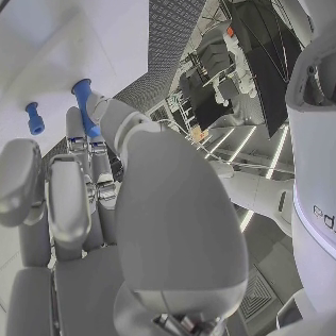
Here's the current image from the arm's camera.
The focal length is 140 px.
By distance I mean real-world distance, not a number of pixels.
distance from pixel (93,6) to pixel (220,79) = 104.8 in
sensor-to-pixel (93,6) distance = 2.2 in
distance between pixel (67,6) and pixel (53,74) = 1.8 in
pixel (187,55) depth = 72.1 in
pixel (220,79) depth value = 88.8 in
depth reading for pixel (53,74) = 2.9 in
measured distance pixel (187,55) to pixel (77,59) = 85.3 in
